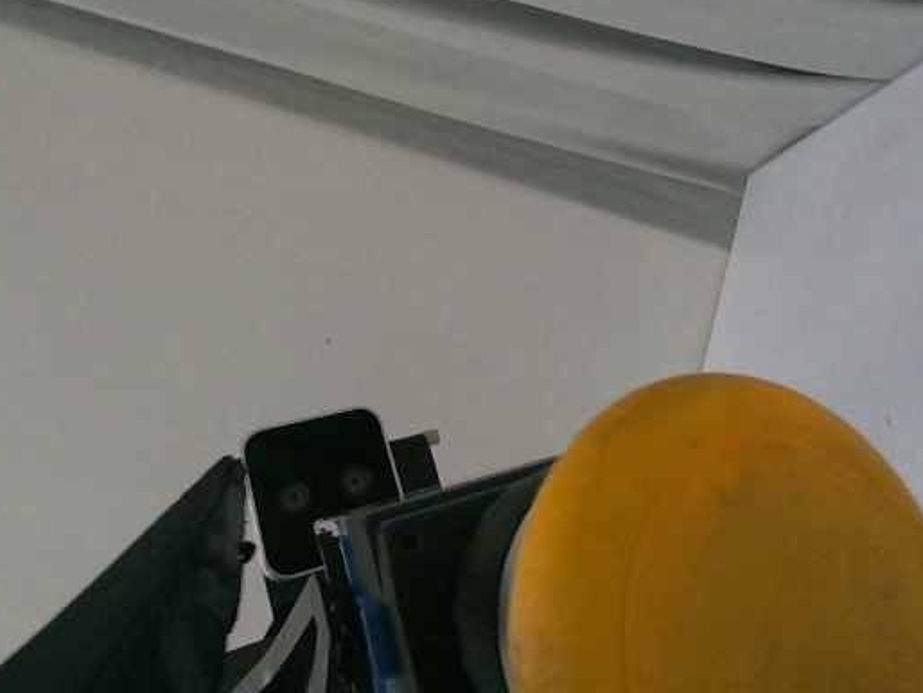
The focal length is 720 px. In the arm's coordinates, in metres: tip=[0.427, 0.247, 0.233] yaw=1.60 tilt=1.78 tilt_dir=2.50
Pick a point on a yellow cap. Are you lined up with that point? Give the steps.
Yellow cap: pixel (729, 561)
Going straight down, the gripper lands at: (520, 479)
Gap right in the image ≈ 0.000 m
Gap up in the image ≈ -0.042 m
Image right, in the arm's axes = (cos(yaw), sin(yaw)) = (cos(1.60), sin(1.60)) = (-0.029, 1.000)
Image up, in the arm's axes = (-sin(yaw), cos(yaw)) = (-1.000, -0.029)
Move = gap right × image right + gap up × image up = 0.000 × (-0.029, 1.000) + (-0.042) × (-1.000, -0.029) = (0.042, 0.001) m
Goal = tip + move = (0.427, 0.247) + (0.042, 0.001) = (0.469, 0.248) m
Length of the move = √(0.042² + 0.001²) = 0.042 m
Lined up (within 0.02 m)? 0.042 ≥ 0.02, so no
